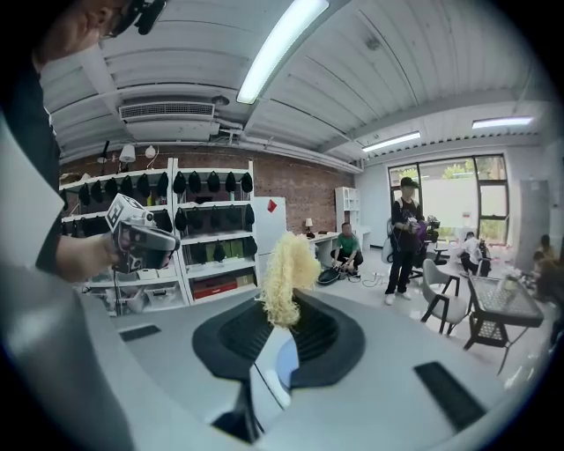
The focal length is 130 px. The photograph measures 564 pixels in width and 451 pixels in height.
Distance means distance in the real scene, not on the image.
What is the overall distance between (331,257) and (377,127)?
2667mm

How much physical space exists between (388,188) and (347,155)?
1.551 meters

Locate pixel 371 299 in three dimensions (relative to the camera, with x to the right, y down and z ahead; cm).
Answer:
(130.2, 109.6, 154.6)

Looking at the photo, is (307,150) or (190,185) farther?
(307,150)

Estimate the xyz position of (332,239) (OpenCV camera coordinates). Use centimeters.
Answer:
(111.7, 34.7, 275.7)

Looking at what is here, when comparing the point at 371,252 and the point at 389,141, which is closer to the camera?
the point at 389,141

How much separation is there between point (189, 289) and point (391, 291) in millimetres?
2662

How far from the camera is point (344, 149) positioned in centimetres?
301.5

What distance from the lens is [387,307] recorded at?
1.285 metres

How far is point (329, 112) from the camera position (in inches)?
67.79

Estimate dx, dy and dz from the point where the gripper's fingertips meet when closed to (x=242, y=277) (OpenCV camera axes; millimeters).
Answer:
(-572, 778, 1782)

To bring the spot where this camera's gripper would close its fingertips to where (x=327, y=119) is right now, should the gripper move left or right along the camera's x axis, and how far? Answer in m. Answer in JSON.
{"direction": "right", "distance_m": 0.820}

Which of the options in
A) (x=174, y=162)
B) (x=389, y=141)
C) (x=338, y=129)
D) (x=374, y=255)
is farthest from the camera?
(x=374, y=255)

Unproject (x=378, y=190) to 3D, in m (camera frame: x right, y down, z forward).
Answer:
(2.970, -0.990, 3.468)

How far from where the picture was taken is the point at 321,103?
153.8 centimetres

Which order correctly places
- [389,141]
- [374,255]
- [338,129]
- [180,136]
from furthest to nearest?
[374,255] > [338,129] > [389,141] > [180,136]

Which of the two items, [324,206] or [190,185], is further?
[324,206]

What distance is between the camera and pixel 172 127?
1.246 metres

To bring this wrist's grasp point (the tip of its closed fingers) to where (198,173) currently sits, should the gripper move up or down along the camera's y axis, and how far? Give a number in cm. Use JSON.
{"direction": "up", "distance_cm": 65.6}

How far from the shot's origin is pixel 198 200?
4.644ft

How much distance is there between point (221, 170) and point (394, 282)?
8.759 ft

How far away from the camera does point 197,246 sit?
1400 mm

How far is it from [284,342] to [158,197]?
203.9 centimetres

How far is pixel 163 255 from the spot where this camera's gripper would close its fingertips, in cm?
25.5

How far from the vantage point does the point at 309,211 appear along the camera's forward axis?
3074mm

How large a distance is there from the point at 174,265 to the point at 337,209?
3639 mm

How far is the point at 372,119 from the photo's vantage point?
172.5 cm
